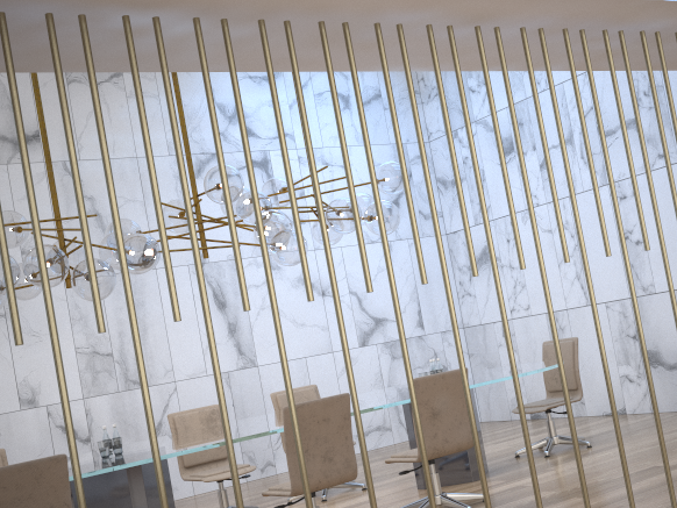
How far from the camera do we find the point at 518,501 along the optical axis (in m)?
7.15

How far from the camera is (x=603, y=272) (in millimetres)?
11156

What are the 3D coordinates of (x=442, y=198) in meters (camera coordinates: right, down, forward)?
(1.37, -0.73, 13.51)

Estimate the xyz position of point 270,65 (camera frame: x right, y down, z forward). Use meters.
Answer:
(-0.23, -0.65, 3.59)

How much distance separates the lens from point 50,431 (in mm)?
10647

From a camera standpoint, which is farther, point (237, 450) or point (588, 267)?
point (237, 450)

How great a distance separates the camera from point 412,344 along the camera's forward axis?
1297 cm

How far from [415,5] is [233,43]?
71cm

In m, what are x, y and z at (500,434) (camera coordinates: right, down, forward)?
(1.83, 2.04, 11.51)

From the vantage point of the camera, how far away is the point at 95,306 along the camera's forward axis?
10.3 ft

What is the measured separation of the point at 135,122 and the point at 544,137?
26.7 ft

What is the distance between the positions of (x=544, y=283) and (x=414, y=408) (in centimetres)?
81

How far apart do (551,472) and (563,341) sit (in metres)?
1.76

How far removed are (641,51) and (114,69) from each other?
2.67 meters

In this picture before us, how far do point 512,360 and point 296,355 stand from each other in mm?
8351

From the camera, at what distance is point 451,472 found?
8476 mm

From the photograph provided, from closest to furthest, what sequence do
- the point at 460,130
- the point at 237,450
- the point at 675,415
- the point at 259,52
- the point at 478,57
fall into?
the point at 259,52
the point at 478,57
the point at 675,415
the point at 237,450
the point at 460,130

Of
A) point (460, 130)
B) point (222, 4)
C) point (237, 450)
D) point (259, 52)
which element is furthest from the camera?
point (460, 130)

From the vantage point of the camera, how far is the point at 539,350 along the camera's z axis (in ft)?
40.0

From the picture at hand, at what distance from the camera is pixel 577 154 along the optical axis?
1131 centimetres

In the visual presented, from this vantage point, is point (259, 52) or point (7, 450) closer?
point (259, 52)

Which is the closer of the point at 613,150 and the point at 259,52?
the point at 259,52

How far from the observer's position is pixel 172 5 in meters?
3.47
